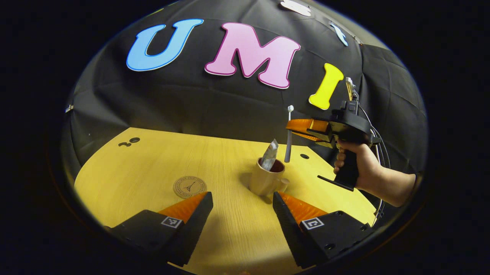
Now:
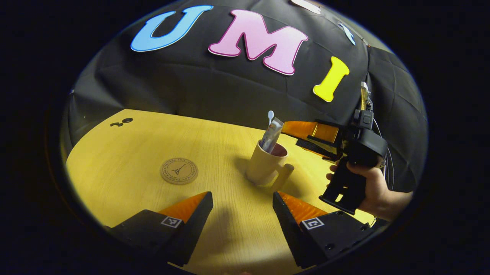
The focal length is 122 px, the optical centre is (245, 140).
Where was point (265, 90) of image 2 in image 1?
[262, 106]
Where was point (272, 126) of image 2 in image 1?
[270, 147]
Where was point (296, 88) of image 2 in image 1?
[292, 100]
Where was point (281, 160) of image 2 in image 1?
[279, 176]
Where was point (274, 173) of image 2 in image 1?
[274, 186]
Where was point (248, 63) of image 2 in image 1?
[244, 81]
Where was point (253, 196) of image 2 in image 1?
[256, 206]
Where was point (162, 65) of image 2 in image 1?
[162, 86]
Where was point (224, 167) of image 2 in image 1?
[229, 182]
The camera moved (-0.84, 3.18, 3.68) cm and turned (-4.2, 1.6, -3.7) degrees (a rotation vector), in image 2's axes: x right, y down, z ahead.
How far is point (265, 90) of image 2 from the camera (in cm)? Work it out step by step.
Match in image 1: (262, 106)
Lens distortion: too large to triangulate
Depth by eye ≈ 47.8 cm
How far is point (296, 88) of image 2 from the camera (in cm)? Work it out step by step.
Match in image 1: (292, 100)
Lens distortion: too large to triangulate
Depth by eye ≈ 48.1 cm
